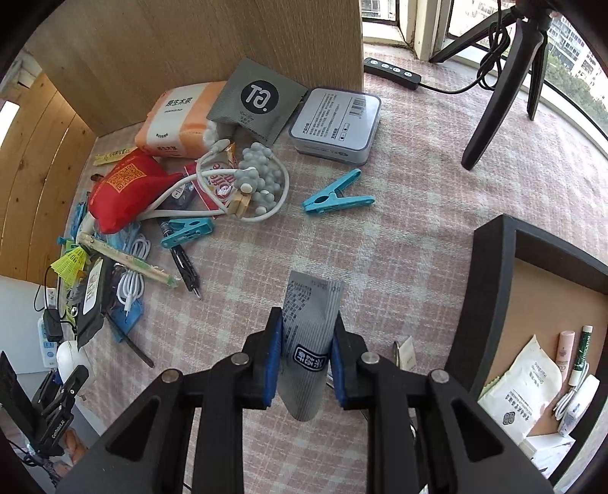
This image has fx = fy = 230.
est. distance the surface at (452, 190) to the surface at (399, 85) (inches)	4.9
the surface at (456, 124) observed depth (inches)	6.5
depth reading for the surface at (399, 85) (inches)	7.1
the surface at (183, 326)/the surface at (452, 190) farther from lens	surface at (183, 326)
